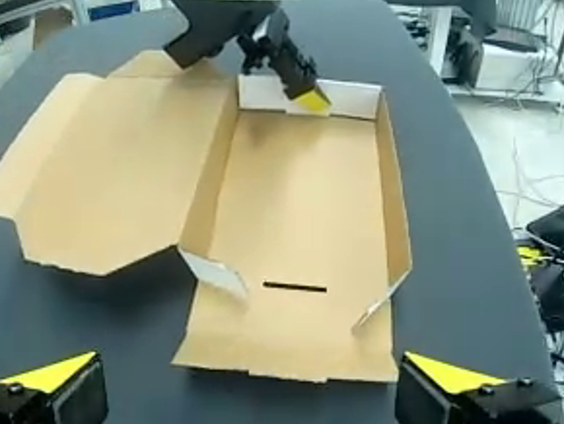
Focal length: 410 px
Which is further off, the point at [467, 154] or the box at pixel [292, 226]?
I think the point at [467, 154].

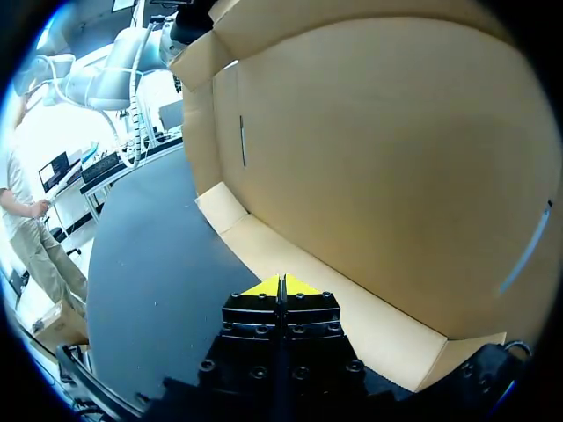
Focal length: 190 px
Which is further off, the point at [229, 313] or the point at [238, 218]?
I think the point at [238, 218].

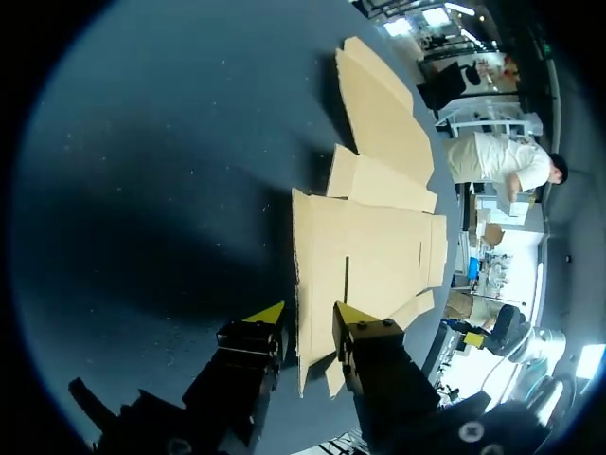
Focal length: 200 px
Which is further off, the flat box at pixel [370, 250] or the point at [446, 192]?
I think the point at [446, 192].

